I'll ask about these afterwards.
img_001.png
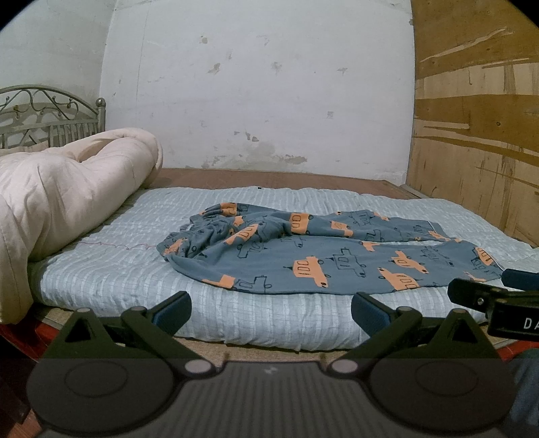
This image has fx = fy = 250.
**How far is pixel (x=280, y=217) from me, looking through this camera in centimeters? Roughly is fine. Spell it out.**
forty-eight centimetres

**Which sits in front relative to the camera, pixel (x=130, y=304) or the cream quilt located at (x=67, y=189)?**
pixel (x=130, y=304)

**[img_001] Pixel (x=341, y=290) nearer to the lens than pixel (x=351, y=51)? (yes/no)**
yes

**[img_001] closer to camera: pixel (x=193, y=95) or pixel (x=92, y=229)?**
pixel (x=92, y=229)

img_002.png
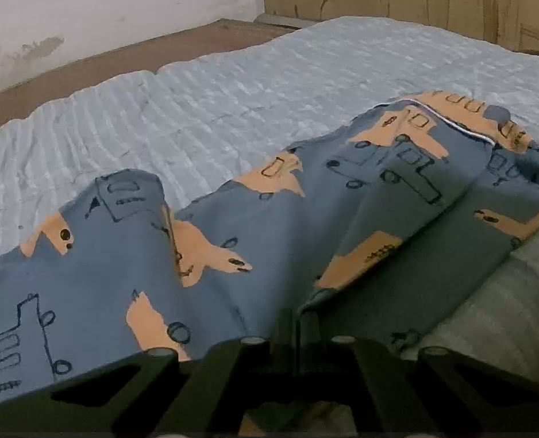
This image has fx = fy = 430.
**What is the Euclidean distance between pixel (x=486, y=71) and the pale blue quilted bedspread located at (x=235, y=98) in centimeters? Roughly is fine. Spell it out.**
thirty-two centimetres

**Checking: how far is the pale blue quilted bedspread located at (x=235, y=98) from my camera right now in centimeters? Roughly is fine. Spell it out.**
forty-seven centimetres

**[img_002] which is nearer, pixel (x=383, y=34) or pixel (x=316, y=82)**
pixel (x=316, y=82)

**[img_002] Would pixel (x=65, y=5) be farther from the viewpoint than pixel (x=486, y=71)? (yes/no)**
yes

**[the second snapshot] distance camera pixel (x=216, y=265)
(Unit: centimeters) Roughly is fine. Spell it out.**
twenty-one centimetres

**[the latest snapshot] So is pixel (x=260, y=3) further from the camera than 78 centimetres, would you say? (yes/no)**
yes

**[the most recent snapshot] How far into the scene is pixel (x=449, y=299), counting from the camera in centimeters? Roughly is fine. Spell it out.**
seventeen centimetres

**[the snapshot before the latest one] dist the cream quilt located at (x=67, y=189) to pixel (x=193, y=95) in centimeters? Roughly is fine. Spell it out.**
one hundred thirty-nine centimetres

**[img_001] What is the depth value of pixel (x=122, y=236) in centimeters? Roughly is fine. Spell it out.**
forty-six centimetres

